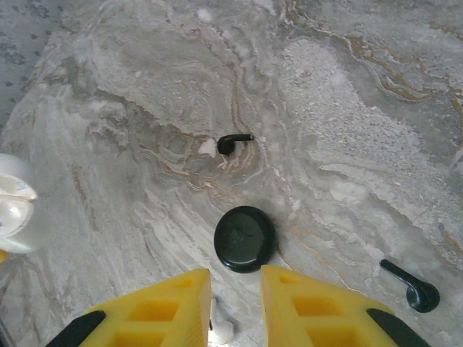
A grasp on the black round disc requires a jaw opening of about 4.8 centimetres.
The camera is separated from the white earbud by 21.0 centimetres.
